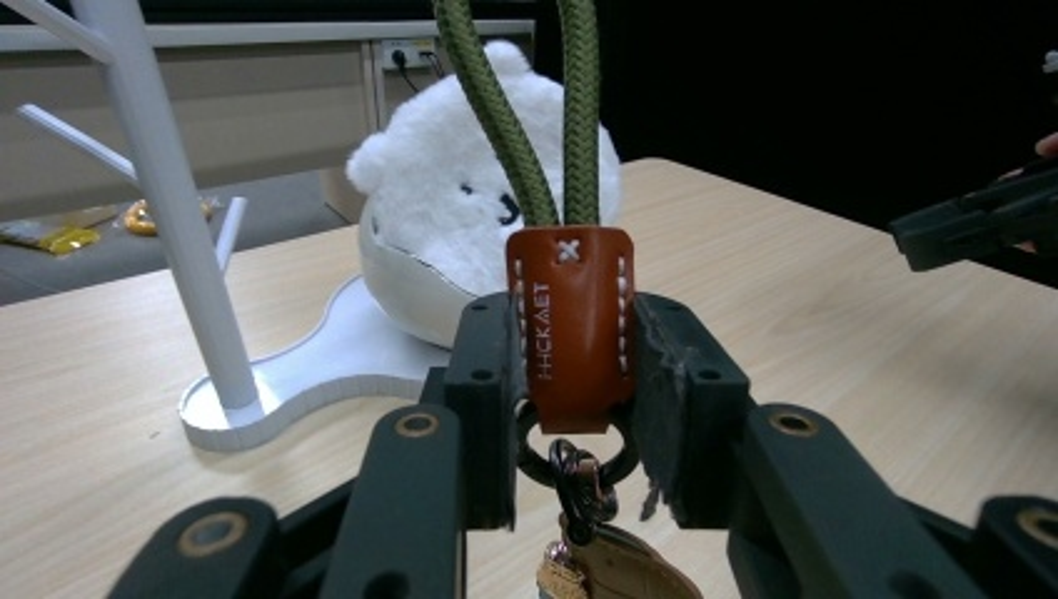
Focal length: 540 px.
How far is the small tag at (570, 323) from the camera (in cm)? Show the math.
True size ≈ 3.7 cm
Edges: (570, 228), (570, 433)
Apparent size = 433 - 228 = 205 px
Depth = focal length · true size / apparent size = 540 · 3.7 / 205 = 9.7 cm
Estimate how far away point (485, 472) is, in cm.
7.7
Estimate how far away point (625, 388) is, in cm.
9.8
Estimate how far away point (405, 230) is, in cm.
28.9
